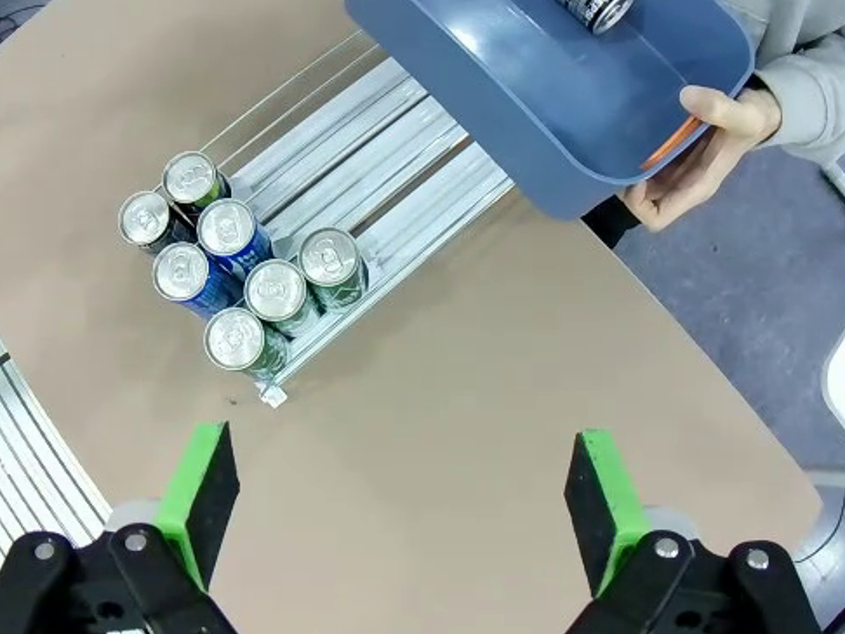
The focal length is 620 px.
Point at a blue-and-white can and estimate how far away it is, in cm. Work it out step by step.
Position in the image: (228, 230)
Edge pixels: (211, 254), (255, 220)
Span in pixels = √((255 - 211)² + (254 - 220)²) = 56 px
Real span ≈ 4.8 cm
Distance from the camera = focal length × real span / span in pixels = 620 × 4.8 / 56 = 53.1 cm
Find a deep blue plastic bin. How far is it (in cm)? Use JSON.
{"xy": [572, 108], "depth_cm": 45.6}
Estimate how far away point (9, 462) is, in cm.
73.3
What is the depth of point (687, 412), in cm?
61.9
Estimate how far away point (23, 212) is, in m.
0.682
